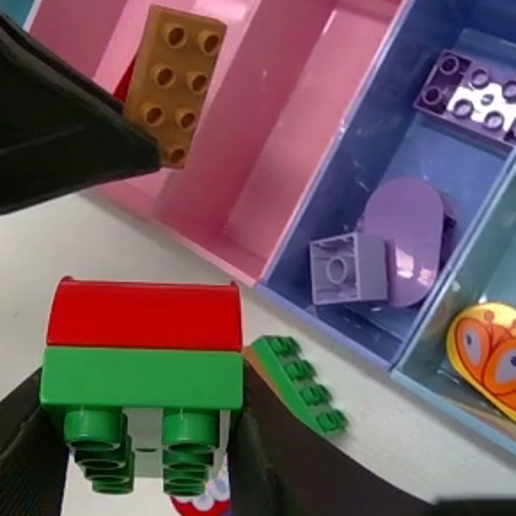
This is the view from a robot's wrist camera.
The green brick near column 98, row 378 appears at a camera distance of 4.3 in.
